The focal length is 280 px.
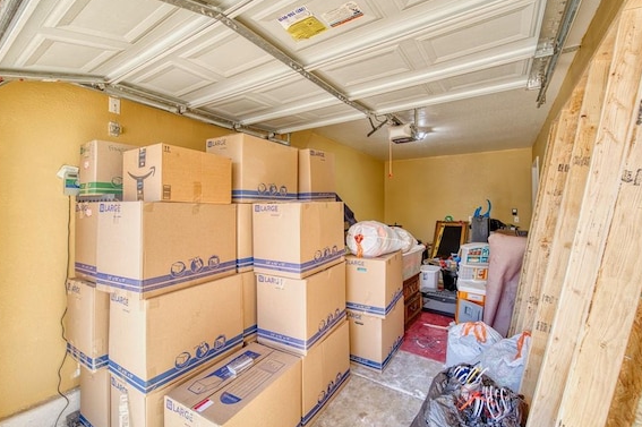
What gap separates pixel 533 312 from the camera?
1907 millimetres

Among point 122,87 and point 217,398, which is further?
point 122,87

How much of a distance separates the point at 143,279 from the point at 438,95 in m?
2.36

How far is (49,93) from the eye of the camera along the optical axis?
5.47 feet

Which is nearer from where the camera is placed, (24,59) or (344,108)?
(24,59)

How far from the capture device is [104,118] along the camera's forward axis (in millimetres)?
1932

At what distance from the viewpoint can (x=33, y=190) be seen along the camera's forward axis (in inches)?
63.9

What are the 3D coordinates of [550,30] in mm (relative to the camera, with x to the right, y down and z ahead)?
(1078, -866, 1356)

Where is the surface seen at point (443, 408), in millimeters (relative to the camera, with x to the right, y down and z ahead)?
(551, 883, 1334)

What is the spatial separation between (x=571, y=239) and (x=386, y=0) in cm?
146

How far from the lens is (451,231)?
16.1ft

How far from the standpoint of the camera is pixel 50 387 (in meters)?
1.72

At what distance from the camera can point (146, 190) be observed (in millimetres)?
1533

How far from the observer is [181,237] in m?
1.53

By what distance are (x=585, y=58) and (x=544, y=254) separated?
1189 millimetres

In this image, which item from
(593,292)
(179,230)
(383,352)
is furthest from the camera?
(383,352)

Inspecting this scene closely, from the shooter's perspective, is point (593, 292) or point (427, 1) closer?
point (593, 292)

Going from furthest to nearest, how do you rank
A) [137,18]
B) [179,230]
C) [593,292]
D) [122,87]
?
[122,87] → [179,230] → [137,18] → [593,292]

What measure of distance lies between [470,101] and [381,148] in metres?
2.18

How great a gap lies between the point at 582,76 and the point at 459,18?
34.6 inches

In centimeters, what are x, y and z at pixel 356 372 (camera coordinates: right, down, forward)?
(28, 129, 236)

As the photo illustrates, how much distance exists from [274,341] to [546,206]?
2015mm

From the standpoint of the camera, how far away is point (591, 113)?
142 cm
